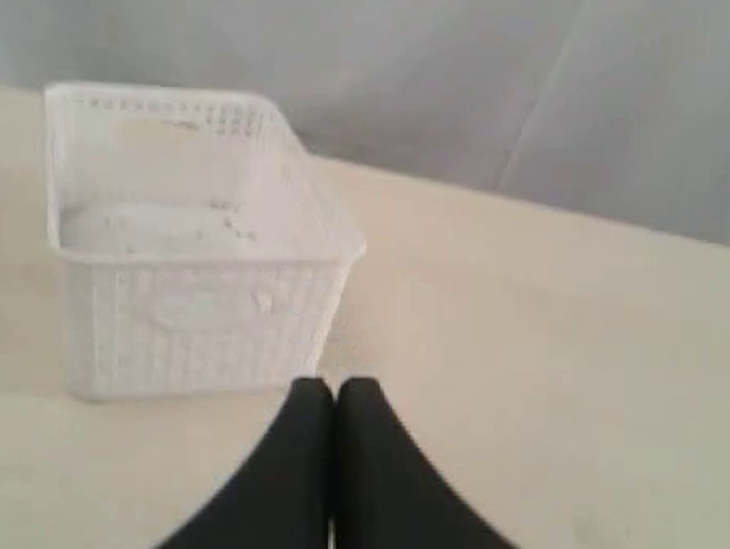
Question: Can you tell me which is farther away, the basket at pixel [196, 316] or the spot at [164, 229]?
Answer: The more distant is the spot at [164, 229].

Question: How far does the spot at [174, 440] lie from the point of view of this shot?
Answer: Maybe 37.5 cm.

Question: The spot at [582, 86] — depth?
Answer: The camera is 97.3 cm from the spot at [582, 86].

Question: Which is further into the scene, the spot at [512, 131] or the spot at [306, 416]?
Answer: Looks like the spot at [512, 131].

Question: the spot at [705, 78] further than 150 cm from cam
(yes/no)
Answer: no

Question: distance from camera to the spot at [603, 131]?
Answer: I'd estimate 99.3 cm.

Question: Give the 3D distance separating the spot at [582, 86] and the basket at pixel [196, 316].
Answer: ~73.6 cm

